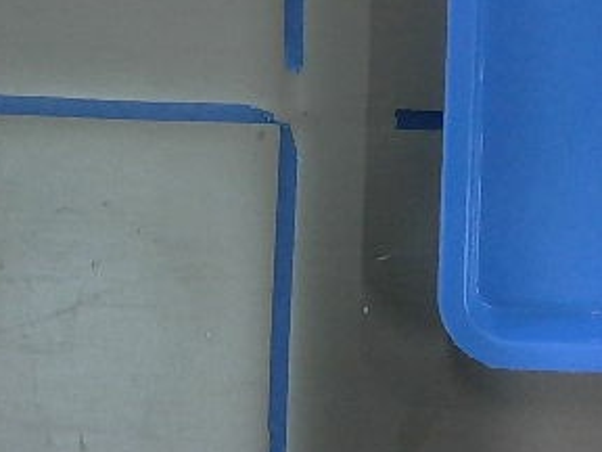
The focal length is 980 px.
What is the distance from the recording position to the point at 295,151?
0.511 metres

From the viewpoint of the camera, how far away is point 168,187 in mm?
514

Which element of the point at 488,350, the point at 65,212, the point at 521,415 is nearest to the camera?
the point at 488,350

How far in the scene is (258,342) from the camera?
532mm

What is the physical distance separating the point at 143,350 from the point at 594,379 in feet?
0.797

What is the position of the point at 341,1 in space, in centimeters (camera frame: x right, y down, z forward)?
(2.1, -11.5, 49.5)

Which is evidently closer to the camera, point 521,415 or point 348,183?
point 348,183

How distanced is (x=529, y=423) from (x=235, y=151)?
0.219 meters

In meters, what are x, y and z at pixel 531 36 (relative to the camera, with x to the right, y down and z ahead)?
(0.119, -0.097, 0.501)

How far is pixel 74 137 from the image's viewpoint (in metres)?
0.507

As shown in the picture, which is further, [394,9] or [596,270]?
[596,270]

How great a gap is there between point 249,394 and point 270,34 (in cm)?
19.3

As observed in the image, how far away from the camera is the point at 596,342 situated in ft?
1.599

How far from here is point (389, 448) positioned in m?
0.546

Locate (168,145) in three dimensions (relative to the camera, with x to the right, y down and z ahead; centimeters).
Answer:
(-6.9, -4.2, 50.9)

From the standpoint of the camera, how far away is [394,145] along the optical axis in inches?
20.15

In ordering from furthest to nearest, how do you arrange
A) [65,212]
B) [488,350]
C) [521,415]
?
[521,415] > [65,212] > [488,350]

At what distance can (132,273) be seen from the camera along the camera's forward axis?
52.3cm

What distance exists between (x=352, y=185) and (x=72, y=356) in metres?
0.176

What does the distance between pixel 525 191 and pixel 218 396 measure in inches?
7.77

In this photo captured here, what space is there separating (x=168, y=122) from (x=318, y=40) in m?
0.089

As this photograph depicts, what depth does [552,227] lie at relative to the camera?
519 mm

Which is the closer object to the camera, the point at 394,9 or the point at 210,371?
the point at 394,9
